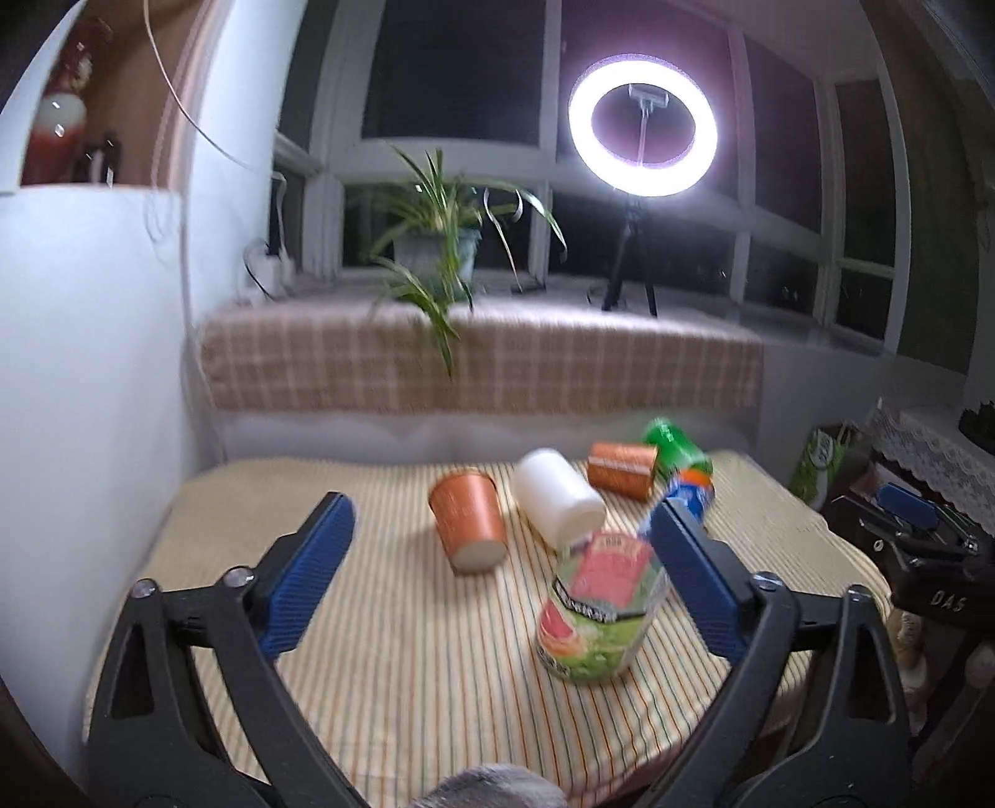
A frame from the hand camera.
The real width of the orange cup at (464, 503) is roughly 6.1 cm.
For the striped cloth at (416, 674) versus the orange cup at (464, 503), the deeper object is the orange cup.
